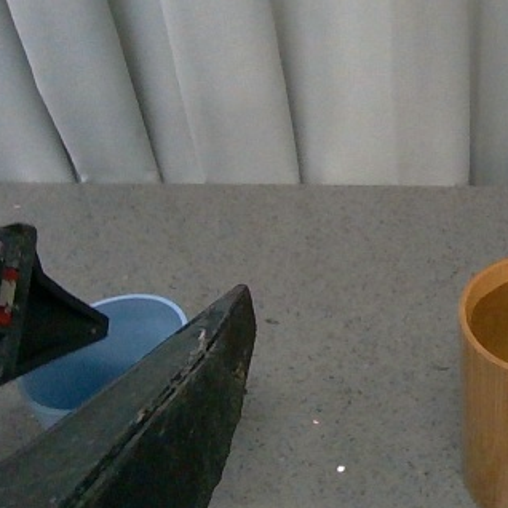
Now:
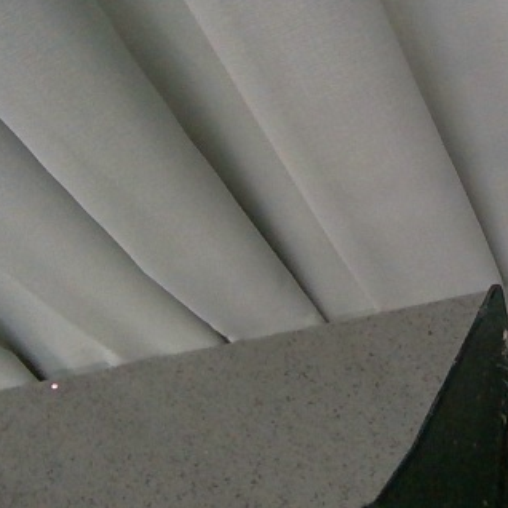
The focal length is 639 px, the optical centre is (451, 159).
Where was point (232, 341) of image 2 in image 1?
[82, 180]
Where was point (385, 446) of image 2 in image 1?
[177, 251]
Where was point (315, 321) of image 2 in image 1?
[153, 179]
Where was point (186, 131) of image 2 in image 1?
[106, 1]
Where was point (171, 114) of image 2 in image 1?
out of view
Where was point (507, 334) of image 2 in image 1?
on the gripper
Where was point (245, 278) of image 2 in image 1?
[112, 124]
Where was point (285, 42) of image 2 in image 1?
out of view
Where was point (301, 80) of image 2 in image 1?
out of view
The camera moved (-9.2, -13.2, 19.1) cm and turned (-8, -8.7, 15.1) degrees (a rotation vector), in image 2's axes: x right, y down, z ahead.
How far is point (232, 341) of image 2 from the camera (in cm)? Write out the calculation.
Match in image 1: (82, 180)
Lens distortion: small
Without the rotation = (82, 180) rotated by (8, 8.7, -15.1) degrees = (207, 170)
Disparity in y = 170 - 341 = -171 px
Pixels from centre = 170 - 159 = 11 px
Depth = (focal length * move down - pixels from centre * move ahead) / disparity = (639 * (-13.2) - 11 * 19.1) / (-171) = (-8434.8 - 210.1) / (-171) = -8644.9 / (-171) = 50.6 cm
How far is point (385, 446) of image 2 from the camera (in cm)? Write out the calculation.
Match in image 1: (177, 251)
Lens distortion: small
Without the rotation = (177, 251) rotated by (8, 8.7, -15.1) degrees = (308, 211)
Disparity in y = 211 - 446 = -235 px
Pixels from centre = 211 - 159 = 52 px
Depth = (focal length * move down - pixels from centre * move ahead) / disparity = (639 * (-13.2) - 52 * 19.1) / (-235) = (-8434.8 - 993.2) / (-235) = -9428 / (-235) = 40.1 cm
